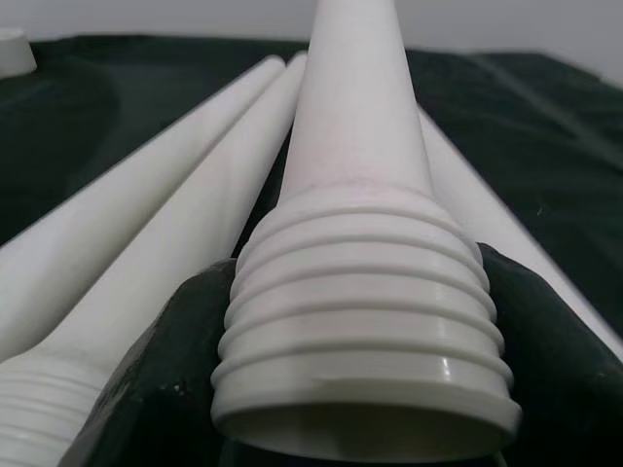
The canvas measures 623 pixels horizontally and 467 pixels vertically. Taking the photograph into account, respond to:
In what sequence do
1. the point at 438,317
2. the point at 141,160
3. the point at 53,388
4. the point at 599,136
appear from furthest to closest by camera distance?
the point at 599,136 → the point at 141,160 → the point at 53,388 → the point at 438,317

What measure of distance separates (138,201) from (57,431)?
95mm

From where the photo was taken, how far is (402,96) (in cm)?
11.6

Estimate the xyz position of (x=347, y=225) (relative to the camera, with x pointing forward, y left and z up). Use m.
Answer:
(0.062, -0.006, 0.000)

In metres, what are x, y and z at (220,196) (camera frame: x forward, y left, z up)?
(0.154, 0.035, 0.012)

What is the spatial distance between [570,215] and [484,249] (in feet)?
0.555

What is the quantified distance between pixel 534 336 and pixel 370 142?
5.2 centimetres

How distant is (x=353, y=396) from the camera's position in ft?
0.170

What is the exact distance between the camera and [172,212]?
14.1 centimetres

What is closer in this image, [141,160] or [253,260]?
[253,260]

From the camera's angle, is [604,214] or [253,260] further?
[604,214]

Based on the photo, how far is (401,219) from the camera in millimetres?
64

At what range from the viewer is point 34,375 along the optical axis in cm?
8.3

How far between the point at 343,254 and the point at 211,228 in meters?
0.089

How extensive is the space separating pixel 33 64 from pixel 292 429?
447 millimetres

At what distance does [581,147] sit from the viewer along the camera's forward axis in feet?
0.913

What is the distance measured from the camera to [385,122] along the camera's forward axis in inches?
3.96

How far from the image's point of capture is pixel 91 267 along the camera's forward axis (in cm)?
12.4

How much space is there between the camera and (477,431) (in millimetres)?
61

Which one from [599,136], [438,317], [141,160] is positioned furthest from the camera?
[599,136]

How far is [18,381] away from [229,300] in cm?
5.0

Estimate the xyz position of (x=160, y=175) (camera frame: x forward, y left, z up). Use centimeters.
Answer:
(16.7, 6.3, 2.1)

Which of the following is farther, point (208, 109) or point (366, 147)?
point (208, 109)
